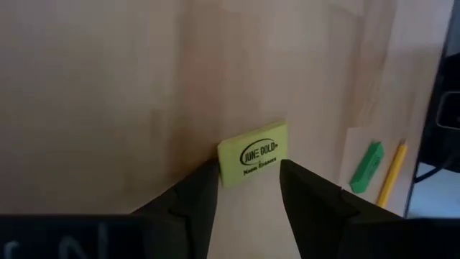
The camera sees the yellow pencil located at (395,168) at a depth of 0.242 m.
The planar move that aligns the end effector with the yellow eraser located at (249,152) is 0.002 m left and 0.009 m up.
Centering the tool tip on the green eraser located at (366,169) calls for a sideways translation of 0.105 m right.
With respect to the gripper tips, the lateral displacement of the yellow pencil located at (395,168) is 0.162 m right.
